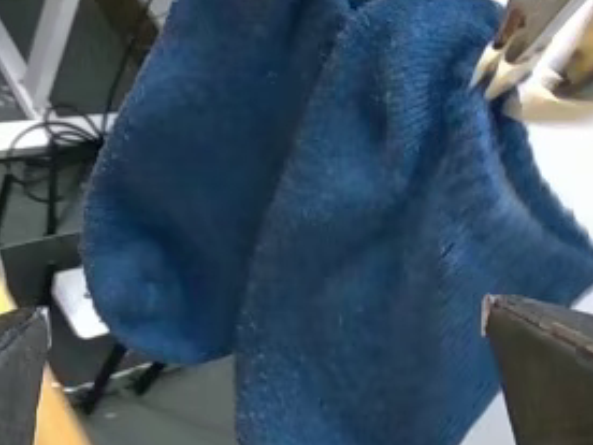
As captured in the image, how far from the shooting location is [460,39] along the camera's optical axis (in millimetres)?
184

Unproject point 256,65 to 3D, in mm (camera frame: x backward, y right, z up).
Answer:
(-219, -11, 41)

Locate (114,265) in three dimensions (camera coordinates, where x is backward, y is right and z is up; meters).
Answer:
(-0.285, -0.063, -0.015)

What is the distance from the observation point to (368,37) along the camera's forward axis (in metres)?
0.192

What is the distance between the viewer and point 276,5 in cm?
20.5

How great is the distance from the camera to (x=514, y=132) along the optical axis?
17.7cm

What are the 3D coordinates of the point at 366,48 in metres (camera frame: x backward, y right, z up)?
(-0.192, 0.015, 0.039)

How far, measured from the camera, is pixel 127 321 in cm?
28.8

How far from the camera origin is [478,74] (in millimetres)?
177

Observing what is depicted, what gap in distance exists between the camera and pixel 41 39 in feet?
3.723

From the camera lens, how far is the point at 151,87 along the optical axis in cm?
24.1

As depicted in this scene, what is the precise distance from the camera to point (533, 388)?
0.098 meters
